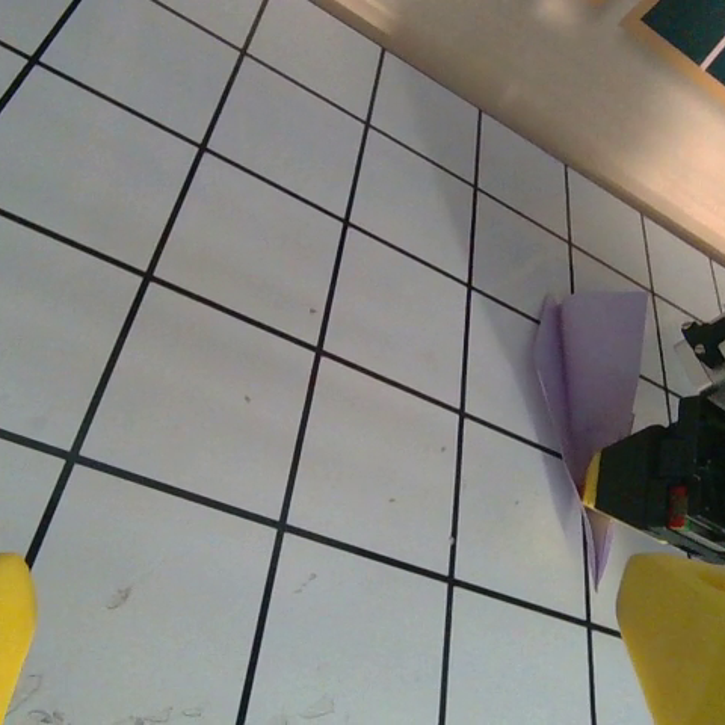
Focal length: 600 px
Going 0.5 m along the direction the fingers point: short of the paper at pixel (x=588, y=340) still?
nope
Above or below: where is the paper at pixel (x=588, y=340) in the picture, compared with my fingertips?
In the picture, the paper at pixel (x=588, y=340) is above the fingertips.
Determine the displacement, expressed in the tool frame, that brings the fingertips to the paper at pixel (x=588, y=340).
Move 0.193 m to the right, 0.102 m down and 0.324 m forward.
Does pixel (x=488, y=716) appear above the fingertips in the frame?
Nope.
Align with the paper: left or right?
The paper? right.
